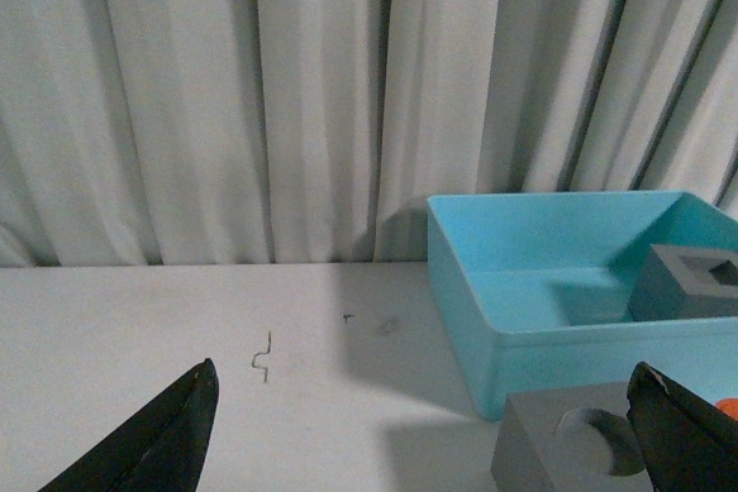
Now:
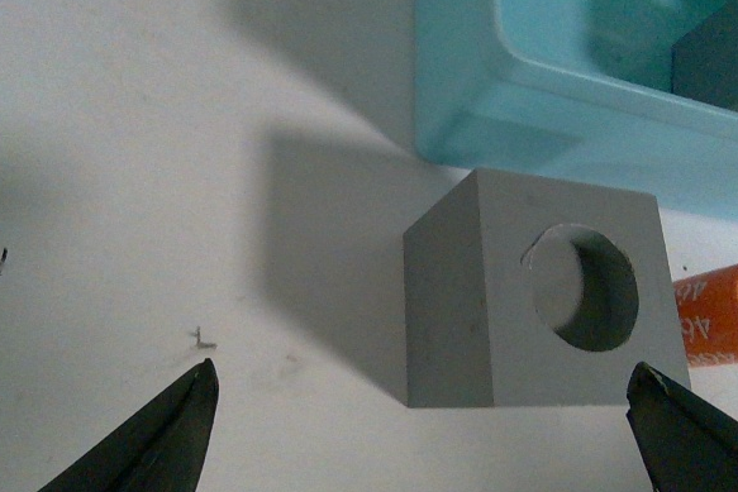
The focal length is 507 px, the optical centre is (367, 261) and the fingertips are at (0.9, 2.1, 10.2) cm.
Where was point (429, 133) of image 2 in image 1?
[481, 399]
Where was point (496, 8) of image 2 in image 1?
[484, 315]
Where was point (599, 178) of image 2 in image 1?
[590, 382]
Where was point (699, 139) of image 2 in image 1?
[660, 343]
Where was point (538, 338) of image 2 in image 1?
[585, 475]
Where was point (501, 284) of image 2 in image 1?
[547, 450]
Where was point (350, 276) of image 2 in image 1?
out of view
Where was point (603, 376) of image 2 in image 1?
[638, 487]
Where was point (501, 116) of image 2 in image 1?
[515, 369]
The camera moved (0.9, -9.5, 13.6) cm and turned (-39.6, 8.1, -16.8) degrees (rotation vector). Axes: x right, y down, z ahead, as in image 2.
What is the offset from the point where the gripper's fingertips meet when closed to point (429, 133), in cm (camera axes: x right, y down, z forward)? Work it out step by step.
In image 1: (481, 399)
Lens distortion: small
Without the rotation = (481, 399) rotated by (39.6, -8.1, 16.8) degrees = (417, 55)
Shift in y = 55 - 133 = -78 px
Pixels from centre = 55 - 261 = -206 px
Depth = (focal length * move down - pixels from centre * move ahead) / shift = (507 * (-9.5) - (-206) * 13.6) / (-78) = (-4816.5 - (-2801.6)) / (-78) = -2014.9 / (-78) = 25.8 cm
Right of the camera = (x - centre x) * depth / focal length = (429 - 367) * 25.8 / 507 = 3.2 cm
Down from the camera = (y - centre y) * depth / focal length = (133 - 261) * 25.8 / 507 = -6.5 cm
From the fingertips = (right, down, depth) - fingertips = (3.2, -6.5, 25.8) - (0.9, 2.1, 10.2) = (2.3, -8.6, 15.6) cm
Between the fingers? no
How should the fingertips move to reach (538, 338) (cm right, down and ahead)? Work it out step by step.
In image 1: (585, 475)
Lens distortion: small
Without the rotation = (585, 475) rotated by (39.6, -8.1, 16.8) degrees = (478, 151)
Shift in y = 151 - 338 = -187 px
Pixels from centre = 151 - 261 = -110 px
Depth = (focal length * move down - pixels from centre * move ahead) / shift = (507 * (-9.5) - (-110) * 13.6) / (-187) = (-4816.5 - (-1496)) / (-187) = -3320.5 / (-187) = 17.8 cm
Right of the camera = (x - centre x) * depth / focal length = (538 - 367) * 17.8 / 507 = 6.0 cm
Down from the camera = (y - centre y) * depth / focal length = (338 - 261) * 17.8 / 507 = 2.7 cm
From the fingertips = (right, down, depth) - fingertips = (6.0, 2.7, 17.8) - (0.9, 2.1, 10.2) = (5.1, 0.6, 7.6) cm
Between the fingers? no
